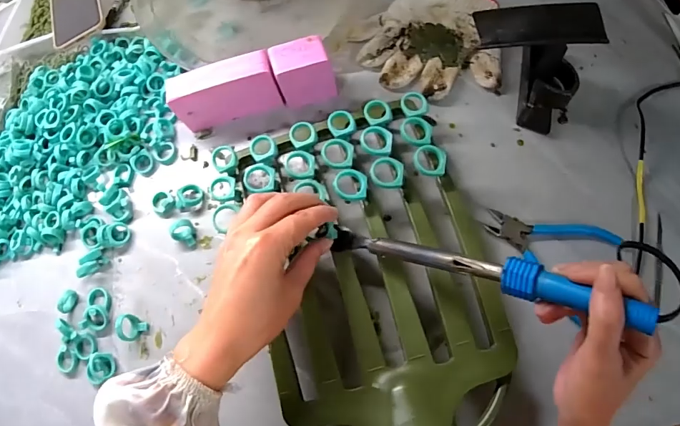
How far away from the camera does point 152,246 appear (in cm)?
43.4

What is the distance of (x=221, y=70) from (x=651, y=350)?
43.3 cm

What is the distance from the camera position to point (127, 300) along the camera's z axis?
41.7 centimetres

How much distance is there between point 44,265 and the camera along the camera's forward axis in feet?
1.451

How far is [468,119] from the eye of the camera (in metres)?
0.451

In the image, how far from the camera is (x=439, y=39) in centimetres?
47.6

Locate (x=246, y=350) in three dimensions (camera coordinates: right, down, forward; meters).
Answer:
(-0.064, 0.094, 0.288)

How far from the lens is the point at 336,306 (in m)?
0.386

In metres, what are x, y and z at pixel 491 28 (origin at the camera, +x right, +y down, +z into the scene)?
(0.162, -0.200, 0.419)

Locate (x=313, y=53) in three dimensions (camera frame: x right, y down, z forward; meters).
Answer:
(-0.021, -0.156, 0.408)

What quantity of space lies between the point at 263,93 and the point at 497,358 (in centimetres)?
33.0

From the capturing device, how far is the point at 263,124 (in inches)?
18.46

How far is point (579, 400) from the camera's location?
23.7 centimetres

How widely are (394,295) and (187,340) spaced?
0.171m

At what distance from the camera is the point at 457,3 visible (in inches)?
18.93
